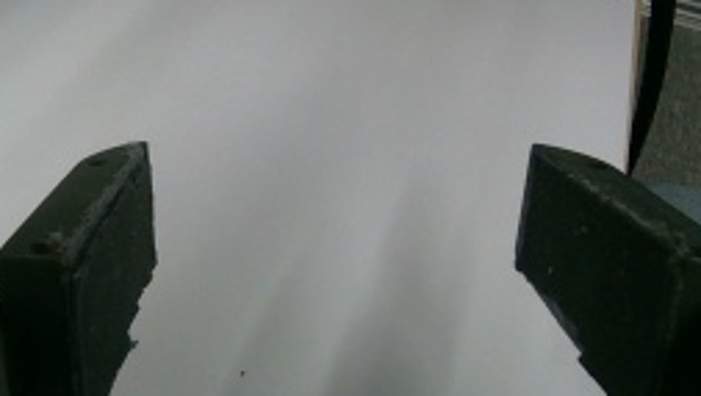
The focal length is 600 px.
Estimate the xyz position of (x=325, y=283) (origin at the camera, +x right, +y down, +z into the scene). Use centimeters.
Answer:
(-0.6, 2.0, 14.5)

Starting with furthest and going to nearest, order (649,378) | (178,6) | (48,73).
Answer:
(178,6)
(48,73)
(649,378)

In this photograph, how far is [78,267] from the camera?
67 millimetres

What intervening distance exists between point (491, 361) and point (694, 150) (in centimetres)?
95.7

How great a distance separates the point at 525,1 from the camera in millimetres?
210

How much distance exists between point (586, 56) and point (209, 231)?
13.2cm

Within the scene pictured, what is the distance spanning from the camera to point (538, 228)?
0.319 feet

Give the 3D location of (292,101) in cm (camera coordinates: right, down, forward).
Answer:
(-1.7, -2.9, 17.5)

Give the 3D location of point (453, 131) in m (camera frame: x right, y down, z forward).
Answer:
(0.029, -0.019, 0.175)

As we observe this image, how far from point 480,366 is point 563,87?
3.71 inches

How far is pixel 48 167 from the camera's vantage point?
0.15 meters

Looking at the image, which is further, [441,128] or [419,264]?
[441,128]

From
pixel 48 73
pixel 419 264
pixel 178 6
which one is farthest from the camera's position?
pixel 178 6

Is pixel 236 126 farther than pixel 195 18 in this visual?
No

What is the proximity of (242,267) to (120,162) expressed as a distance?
63mm

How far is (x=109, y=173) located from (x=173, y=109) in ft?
0.30

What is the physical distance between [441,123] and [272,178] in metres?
0.05

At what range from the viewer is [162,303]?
138 mm

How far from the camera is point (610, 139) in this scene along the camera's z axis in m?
0.18

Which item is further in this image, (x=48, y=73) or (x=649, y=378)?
(x=48, y=73)

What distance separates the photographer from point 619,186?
86 millimetres

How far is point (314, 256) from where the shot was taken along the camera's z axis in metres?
0.15

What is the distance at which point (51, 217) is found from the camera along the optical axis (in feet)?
0.24
